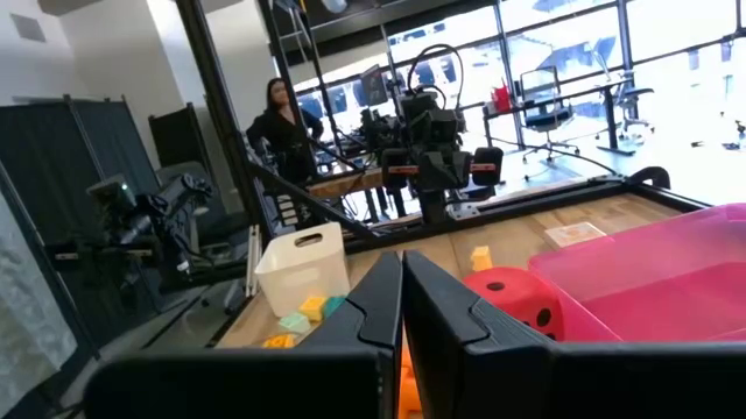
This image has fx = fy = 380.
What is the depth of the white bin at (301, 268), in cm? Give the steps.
Actual size ≈ 14.0 cm
Edges: (258, 283), (344, 257)
Size in pixels = sqrt((344 - 258)^2 + (283 - 257)^2) = 90 px
Distance = focal length * actual size / size in pixels = 380 * 14.0 / 90 = 59.1 cm
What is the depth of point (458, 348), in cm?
6.3
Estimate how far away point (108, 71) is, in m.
3.60
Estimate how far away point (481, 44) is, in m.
4.11
